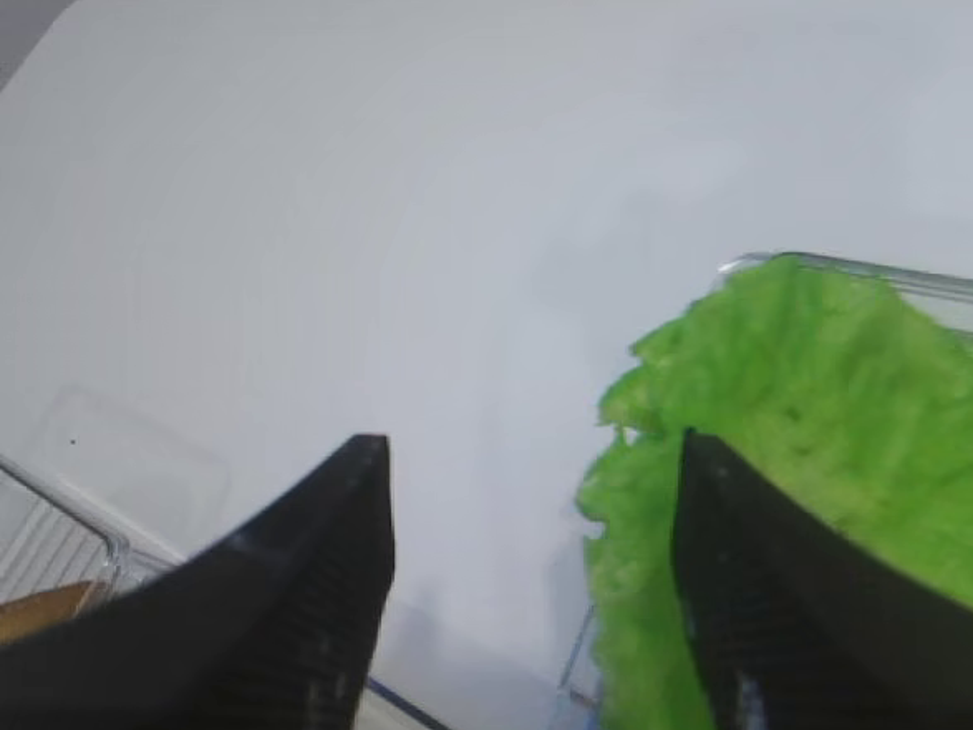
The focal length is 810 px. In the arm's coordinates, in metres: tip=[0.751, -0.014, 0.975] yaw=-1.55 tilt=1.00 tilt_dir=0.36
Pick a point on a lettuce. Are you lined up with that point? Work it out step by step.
Lettuce: at (827, 453)
Spot straight below the gripper: (616, 598)
Gap right in the image ≈ 0.036 m
Gap up in the image ≈ 0.035 m
Image right, in the arm's axes = (cos(yaw), sin(yaw)) = (cos(-1.55), sin(-1.55)) = (0.021, -1.000)
Image up, in the arm's axes = (-sin(yaw), cos(yaw)) = (1.000, 0.021)
Move = gap right * image right + gap up * image up = 0.036 * (0.021, -1.000) + 0.035 * (1.000, 0.021) = (0.036, -0.035) m
Goal = tip + move = (0.751, -0.014) + (0.036, -0.035) = (0.787, -0.049) m
Length of the move = sqrt(0.036^2 + (-0.035)^2) = 0.050 m
Lined up (within 0.02 m)? 0.050 >= 0.02, so no
